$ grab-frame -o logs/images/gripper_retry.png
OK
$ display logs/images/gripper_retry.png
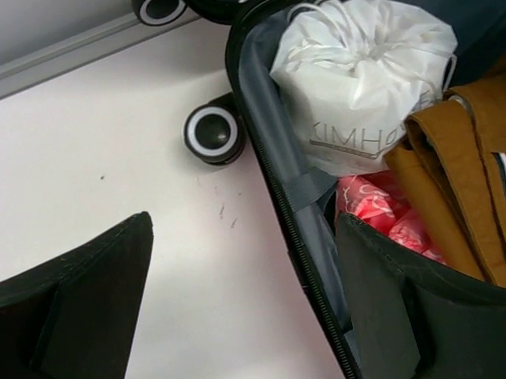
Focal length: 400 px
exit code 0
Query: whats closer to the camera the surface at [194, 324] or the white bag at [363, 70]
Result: the white bag at [363, 70]
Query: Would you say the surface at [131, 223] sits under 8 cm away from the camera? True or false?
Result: false
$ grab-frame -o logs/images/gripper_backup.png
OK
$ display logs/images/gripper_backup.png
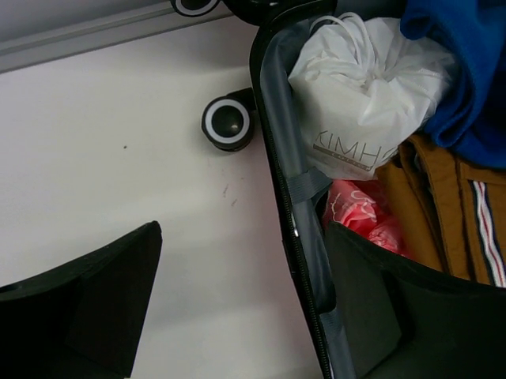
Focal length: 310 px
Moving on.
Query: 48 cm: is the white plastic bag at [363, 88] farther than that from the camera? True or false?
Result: false
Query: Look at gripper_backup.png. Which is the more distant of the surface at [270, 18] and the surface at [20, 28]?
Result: the surface at [20, 28]
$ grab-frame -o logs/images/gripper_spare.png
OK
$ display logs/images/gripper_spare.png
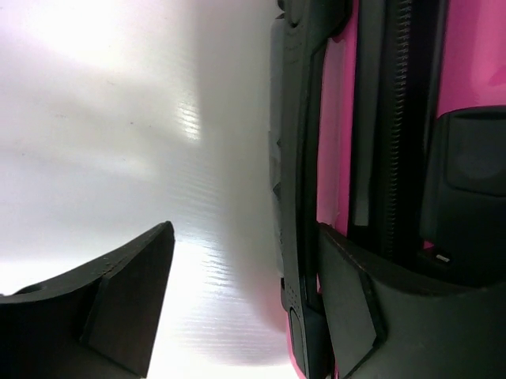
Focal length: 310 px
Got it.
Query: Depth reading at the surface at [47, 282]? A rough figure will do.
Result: about 8 cm
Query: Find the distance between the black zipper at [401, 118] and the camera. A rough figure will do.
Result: about 10 cm
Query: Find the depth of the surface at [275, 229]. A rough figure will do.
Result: about 23 cm
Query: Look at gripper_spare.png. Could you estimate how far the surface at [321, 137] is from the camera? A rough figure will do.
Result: about 13 cm
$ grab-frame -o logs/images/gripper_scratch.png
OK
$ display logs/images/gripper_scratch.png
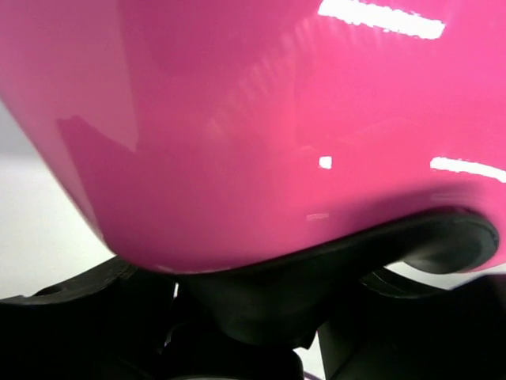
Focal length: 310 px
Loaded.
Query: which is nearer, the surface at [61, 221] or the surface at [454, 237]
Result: the surface at [454, 237]
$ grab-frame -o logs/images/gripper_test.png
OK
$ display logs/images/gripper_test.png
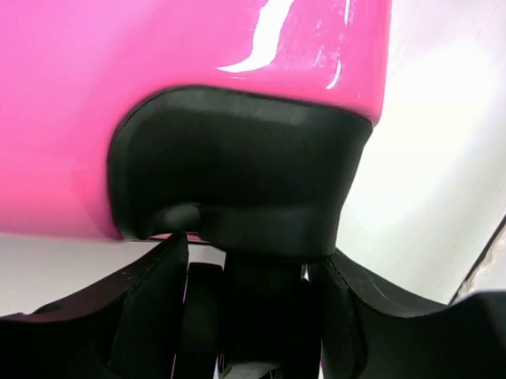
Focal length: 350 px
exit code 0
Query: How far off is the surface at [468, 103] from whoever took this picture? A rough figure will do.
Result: about 30 cm
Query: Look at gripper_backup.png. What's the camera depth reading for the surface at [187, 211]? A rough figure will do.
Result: about 36 cm
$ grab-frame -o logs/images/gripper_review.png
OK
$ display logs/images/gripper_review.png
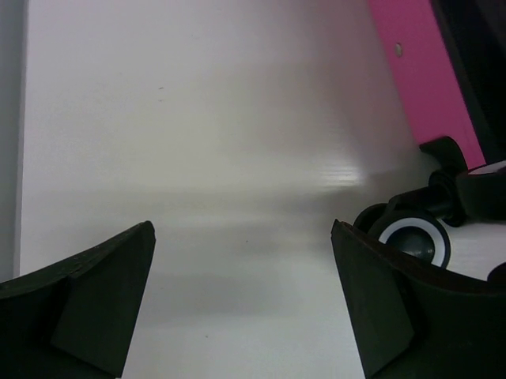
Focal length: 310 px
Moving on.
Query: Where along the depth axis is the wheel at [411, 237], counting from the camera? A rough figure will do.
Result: about 21 cm
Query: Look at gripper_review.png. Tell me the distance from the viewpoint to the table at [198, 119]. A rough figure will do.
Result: about 27 cm
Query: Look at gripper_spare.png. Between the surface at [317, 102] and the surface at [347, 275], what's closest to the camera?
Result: the surface at [347, 275]
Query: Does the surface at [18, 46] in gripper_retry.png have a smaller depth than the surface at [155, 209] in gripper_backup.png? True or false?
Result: false
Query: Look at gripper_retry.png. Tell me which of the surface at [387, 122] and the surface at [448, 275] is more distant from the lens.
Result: the surface at [387, 122]
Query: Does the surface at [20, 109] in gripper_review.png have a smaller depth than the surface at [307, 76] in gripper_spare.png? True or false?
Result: false
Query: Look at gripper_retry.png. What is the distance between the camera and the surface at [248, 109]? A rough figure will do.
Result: about 30 cm
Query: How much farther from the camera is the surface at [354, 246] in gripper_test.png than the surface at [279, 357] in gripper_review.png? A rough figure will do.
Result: 5 cm
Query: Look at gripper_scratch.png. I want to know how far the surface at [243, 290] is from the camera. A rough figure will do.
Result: about 8 cm
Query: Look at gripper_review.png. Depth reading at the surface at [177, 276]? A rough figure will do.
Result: about 26 cm
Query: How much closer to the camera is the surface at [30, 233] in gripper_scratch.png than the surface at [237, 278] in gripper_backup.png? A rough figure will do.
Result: 7 cm
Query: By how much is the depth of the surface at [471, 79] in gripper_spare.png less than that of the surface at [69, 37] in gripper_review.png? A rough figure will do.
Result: 18 cm
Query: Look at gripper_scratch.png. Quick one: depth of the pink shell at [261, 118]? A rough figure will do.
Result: about 6 cm
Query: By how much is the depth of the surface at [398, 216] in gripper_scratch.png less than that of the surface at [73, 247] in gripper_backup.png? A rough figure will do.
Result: 29 cm
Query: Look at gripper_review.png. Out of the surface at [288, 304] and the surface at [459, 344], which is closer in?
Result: the surface at [459, 344]
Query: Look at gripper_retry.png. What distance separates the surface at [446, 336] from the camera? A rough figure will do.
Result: about 6 cm
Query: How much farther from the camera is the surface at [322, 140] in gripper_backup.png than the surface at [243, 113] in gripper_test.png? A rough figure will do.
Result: 17 cm
